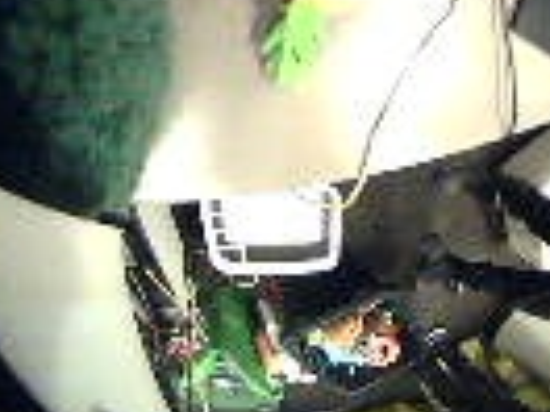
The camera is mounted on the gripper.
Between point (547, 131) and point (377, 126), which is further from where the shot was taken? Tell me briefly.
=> Given point (377, 126) and point (547, 131), the farther one from the lens is point (547, 131).
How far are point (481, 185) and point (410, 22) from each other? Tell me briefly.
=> From point (481, 185) to point (410, 22) it is 1263 millimeters.
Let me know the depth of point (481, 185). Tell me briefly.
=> Along the camera's viewing axis, point (481, 185) is 1270 millimeters out.
